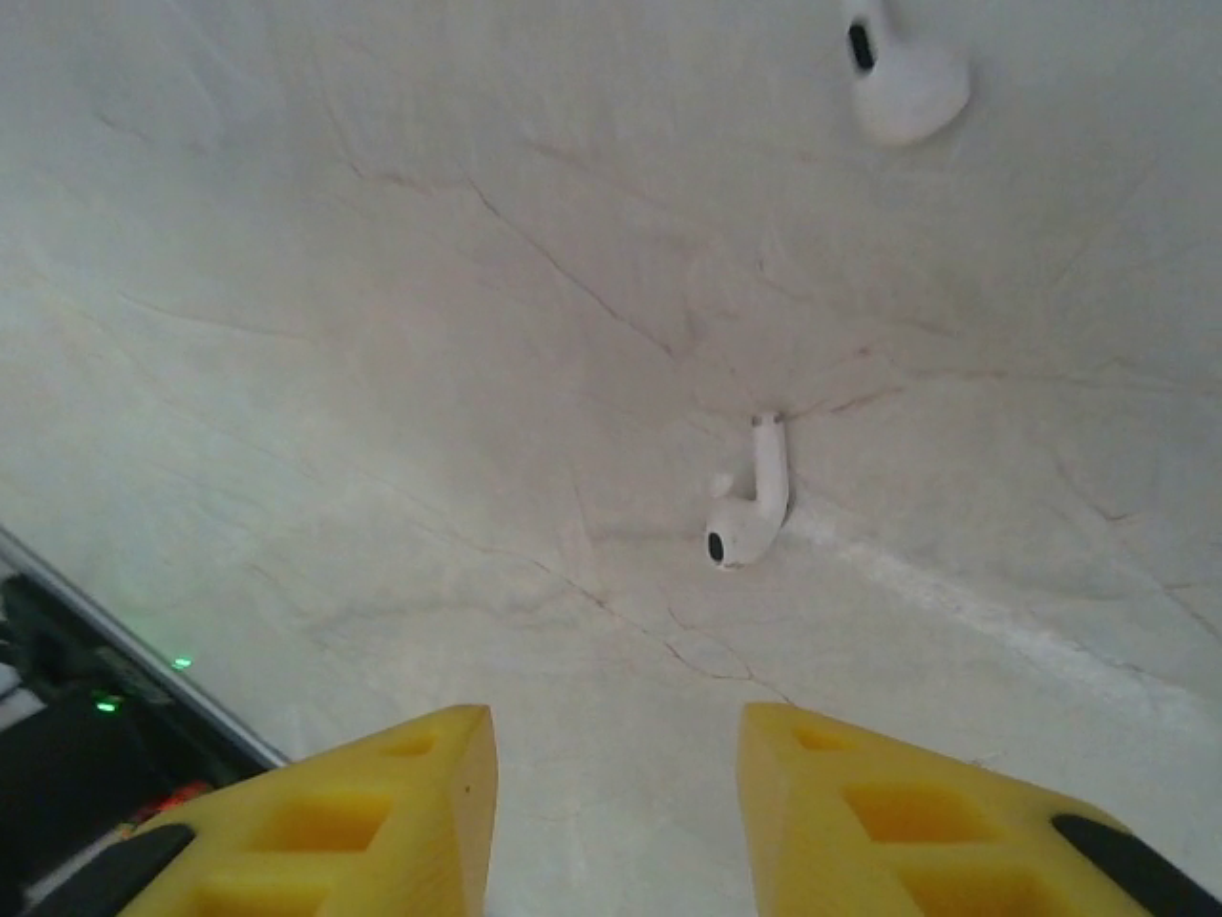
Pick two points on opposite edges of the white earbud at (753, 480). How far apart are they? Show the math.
True span ≈ 3.0 cm
Opposite edges: (738, 565), (766, 415)
Span in the image = sqrt((766 - 738)^2 + (565 - 415)^2) = 153 px
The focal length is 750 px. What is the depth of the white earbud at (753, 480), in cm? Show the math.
Distance from the camera = focal length * true span / span in the image = 750 * 3.0 / 153 = 14.7 cm
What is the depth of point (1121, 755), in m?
0.14
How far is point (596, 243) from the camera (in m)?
0.15
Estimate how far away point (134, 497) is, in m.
0.28
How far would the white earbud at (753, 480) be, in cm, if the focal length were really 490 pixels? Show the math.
Distance from the camera = focal length * true span / span in the image = 490 * 3.0 / 153 = 9.6 cm
